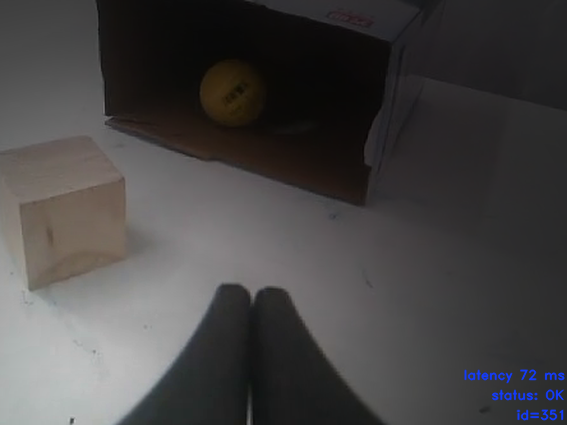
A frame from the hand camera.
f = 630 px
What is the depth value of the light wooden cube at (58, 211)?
34.8 centimetres.

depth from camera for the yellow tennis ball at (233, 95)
51.4 centimetres.

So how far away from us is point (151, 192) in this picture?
46.2 centimetres.

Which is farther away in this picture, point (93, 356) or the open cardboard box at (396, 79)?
The open cardboard box at (396, 79).

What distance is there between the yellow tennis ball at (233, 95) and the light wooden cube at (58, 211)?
21.0 centimetres.

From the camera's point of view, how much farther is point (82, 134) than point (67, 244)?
15.4 centimetres.

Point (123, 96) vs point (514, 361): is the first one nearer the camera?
No.

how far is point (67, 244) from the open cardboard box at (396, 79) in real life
24.7 centimetres.

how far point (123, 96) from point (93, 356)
26.8 centimetres.

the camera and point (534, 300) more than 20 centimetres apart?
Yes.

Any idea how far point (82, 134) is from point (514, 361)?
36.4 centimetres.

